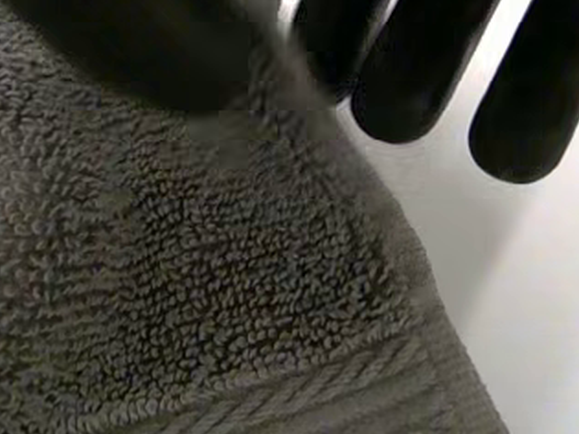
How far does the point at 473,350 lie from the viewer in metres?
0.17

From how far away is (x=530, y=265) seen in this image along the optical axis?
18.7cm

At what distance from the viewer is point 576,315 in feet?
0.60

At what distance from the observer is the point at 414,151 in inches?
7.81

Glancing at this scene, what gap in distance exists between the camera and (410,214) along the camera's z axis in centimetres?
18.5

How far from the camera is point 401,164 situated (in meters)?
0.19

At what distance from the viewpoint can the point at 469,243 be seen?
0.18 metres
